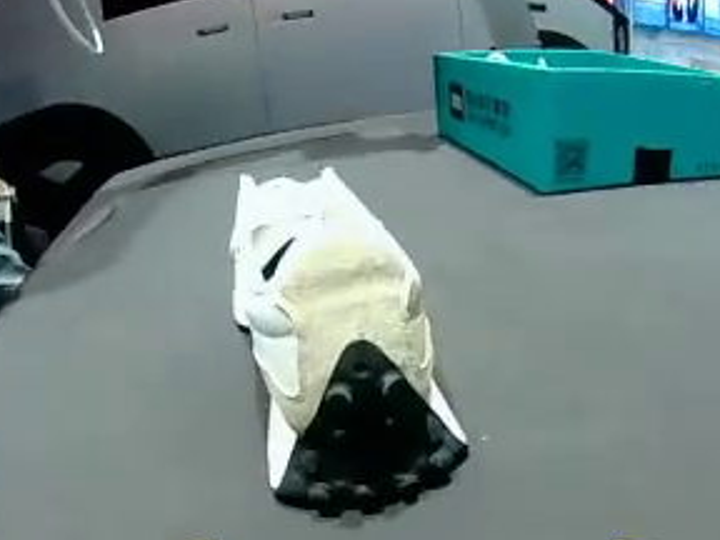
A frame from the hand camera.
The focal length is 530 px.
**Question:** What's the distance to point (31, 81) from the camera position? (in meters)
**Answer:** 2.253 m

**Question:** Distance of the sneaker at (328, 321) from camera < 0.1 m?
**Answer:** no

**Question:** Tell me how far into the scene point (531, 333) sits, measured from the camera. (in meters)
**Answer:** 0.323 m

